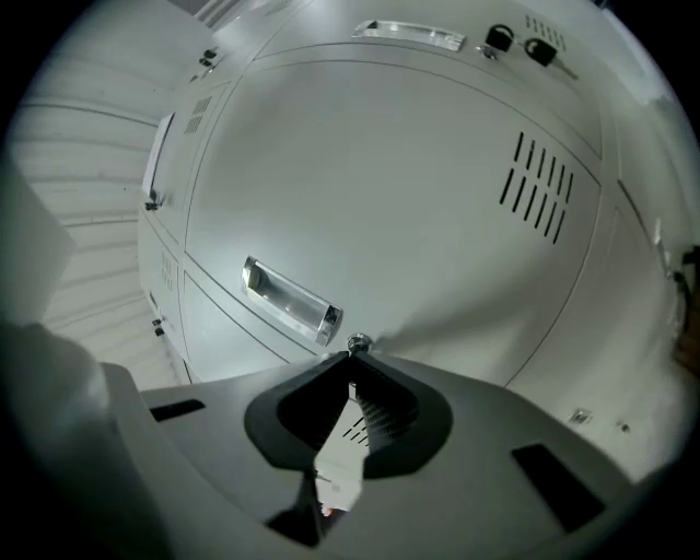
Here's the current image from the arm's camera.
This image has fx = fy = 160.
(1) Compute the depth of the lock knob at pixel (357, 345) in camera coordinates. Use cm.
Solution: 12.7 centimetres.
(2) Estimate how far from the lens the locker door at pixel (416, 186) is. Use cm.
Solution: 9.9 centimetres.
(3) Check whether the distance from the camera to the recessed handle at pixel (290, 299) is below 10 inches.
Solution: Yes.
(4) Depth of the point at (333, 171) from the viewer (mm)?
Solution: 111 millimetres.
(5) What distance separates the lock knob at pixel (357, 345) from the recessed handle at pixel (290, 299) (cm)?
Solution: 6.9 centimetres.
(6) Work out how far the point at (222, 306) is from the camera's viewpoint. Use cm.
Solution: 17.1 centimetres.
